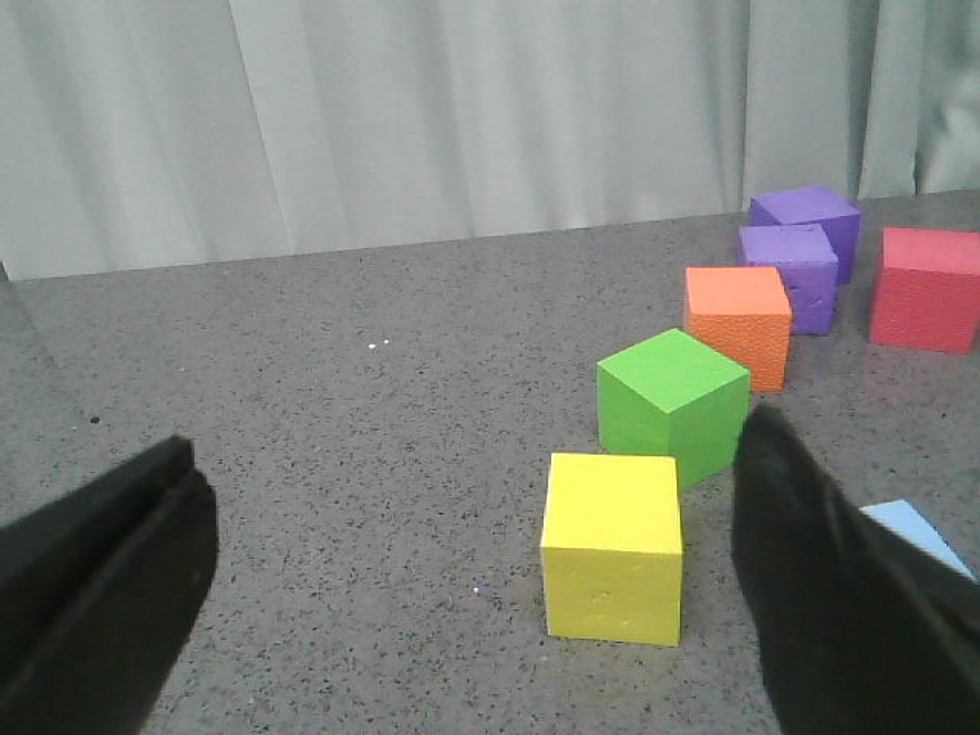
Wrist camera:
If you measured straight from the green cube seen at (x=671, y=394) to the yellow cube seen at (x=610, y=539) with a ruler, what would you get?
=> Around 10.7 cm, point to point.
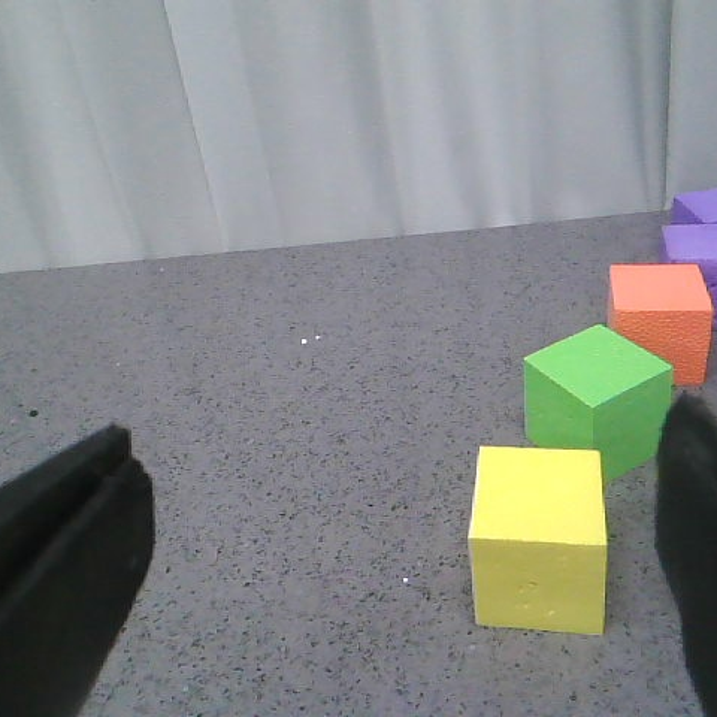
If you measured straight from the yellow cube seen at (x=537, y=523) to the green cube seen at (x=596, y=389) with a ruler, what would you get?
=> Around 10.3 cm, point to point.
